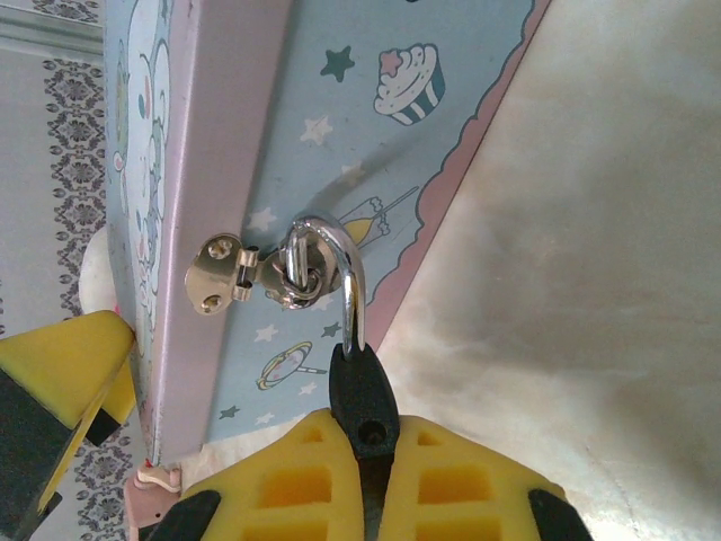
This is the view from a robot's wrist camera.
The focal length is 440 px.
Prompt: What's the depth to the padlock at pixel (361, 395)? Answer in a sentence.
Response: From the look of it, the padlock at pixel (361, 395) is 90 mm from the camera.

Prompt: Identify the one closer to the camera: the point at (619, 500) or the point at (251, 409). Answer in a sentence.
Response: Out of the point at (619, 500) and the point at (251, 409), closest to the camera is the point at (619, 500).

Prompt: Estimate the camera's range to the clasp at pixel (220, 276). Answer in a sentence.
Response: From the look of it, the clasp at pixel (220, 276) is 100 mm from the camera.

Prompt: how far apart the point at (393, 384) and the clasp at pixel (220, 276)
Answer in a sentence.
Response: The distance from the point at (393, 384) to the clasp at pixel (220, 276) is 80 mm.

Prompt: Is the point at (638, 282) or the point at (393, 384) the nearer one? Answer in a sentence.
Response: Of the point at (638, 282) and the point at (393, 384), the camera is closer to the point at (638, 282).

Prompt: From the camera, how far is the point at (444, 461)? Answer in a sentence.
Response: The estimated depth of the point at (444, 461) from the camera is 72 mm.

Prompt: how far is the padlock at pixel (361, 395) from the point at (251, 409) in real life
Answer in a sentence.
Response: The straight-line distance between the point at (251, 409) and the padlock at pixel (361, 395) is 73 mm.

